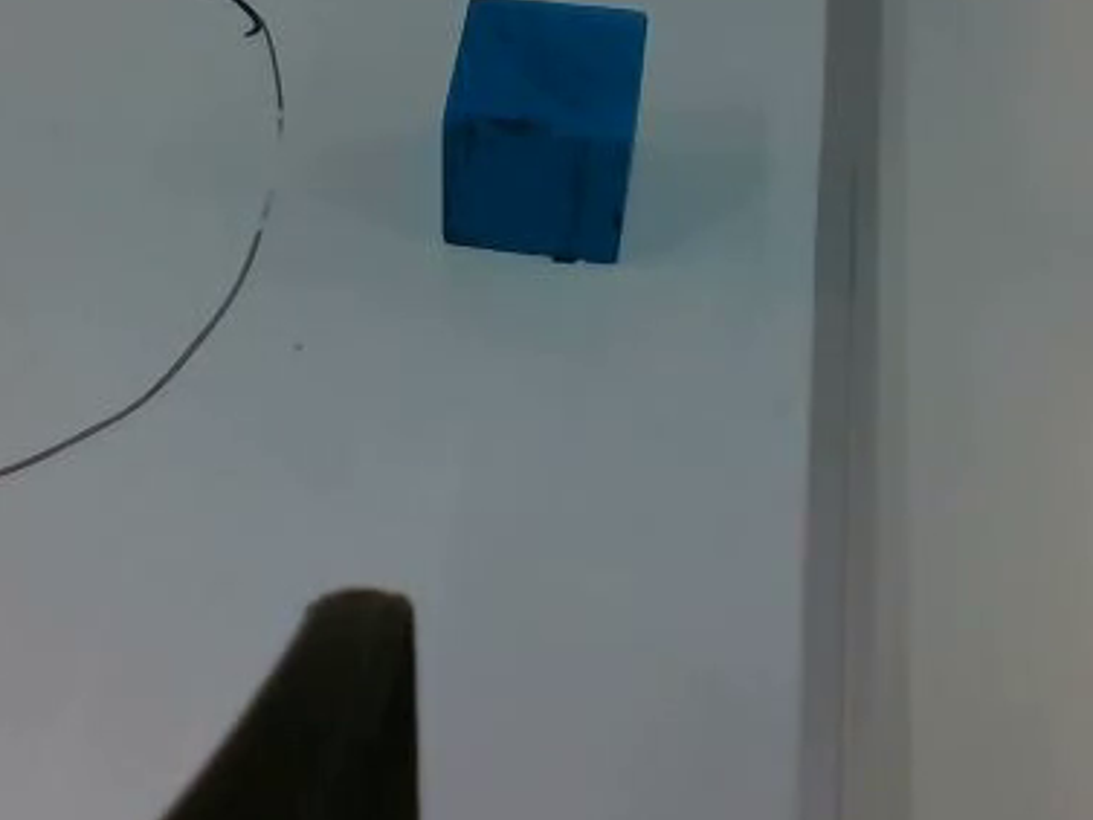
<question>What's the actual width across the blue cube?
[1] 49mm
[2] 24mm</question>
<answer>1</answer>
